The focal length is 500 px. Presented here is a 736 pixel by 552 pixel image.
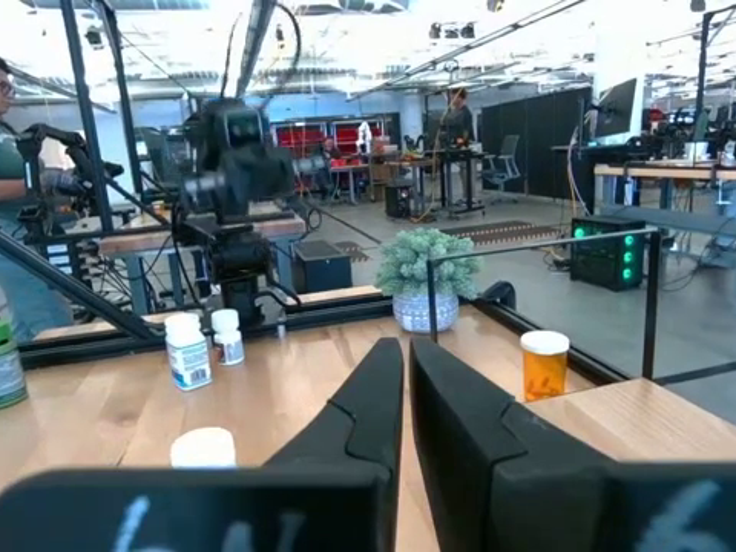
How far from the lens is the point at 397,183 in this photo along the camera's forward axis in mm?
5356

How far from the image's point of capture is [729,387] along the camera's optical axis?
215.1 cm

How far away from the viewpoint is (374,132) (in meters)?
5.324

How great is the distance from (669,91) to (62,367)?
17.313 ft

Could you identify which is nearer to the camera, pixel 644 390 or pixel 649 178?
pixel 644 390

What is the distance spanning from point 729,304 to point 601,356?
1.238 m

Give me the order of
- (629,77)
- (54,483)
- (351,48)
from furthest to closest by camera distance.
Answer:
1. (351,48)
2. (629,77)
3. (54,483)

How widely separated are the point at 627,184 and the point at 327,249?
227.0 cm

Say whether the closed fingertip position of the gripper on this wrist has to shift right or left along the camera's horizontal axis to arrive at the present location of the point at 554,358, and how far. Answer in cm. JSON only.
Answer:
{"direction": "right", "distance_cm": 16.7}

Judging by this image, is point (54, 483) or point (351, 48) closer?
point (54, 483)

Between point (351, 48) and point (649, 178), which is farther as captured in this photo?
point (351, 48)

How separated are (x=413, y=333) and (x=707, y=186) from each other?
363.2 centimetres

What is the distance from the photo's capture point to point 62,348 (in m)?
0.709

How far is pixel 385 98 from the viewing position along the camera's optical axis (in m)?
5.316

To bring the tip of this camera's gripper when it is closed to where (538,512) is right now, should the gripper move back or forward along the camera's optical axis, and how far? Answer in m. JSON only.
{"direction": "back", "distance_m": 0.059}

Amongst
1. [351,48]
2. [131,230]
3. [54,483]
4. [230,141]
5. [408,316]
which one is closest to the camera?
[54,483]

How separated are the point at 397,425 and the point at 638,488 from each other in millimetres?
35

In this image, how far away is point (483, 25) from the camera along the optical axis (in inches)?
204.20

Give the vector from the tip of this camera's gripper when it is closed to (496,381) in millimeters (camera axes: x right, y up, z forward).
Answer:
(131, -97, 440)

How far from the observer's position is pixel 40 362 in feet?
2.278

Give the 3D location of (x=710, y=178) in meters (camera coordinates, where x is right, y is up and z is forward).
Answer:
(2.026, 0.576, 2.920)

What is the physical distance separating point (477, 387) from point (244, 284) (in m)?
0.700

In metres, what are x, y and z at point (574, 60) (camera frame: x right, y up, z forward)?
(2.198, 2.295, 5.270)

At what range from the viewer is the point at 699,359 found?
2.436 meters

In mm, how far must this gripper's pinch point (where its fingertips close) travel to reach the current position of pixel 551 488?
62

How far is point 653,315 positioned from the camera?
435mm

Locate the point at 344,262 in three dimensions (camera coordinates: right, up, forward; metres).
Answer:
(-0.130, 0.072, 2.733)
